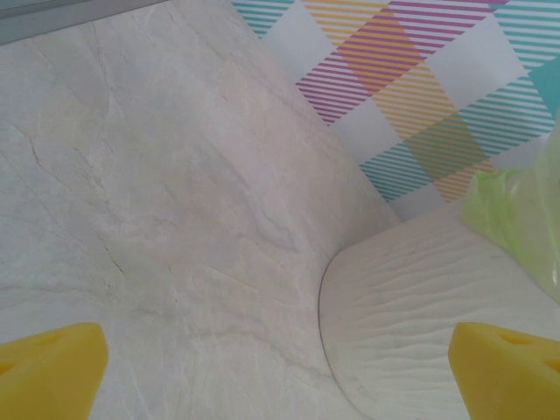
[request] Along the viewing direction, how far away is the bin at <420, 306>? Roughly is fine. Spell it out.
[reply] Thirty centimetres.
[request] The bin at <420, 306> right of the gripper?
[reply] Yes.
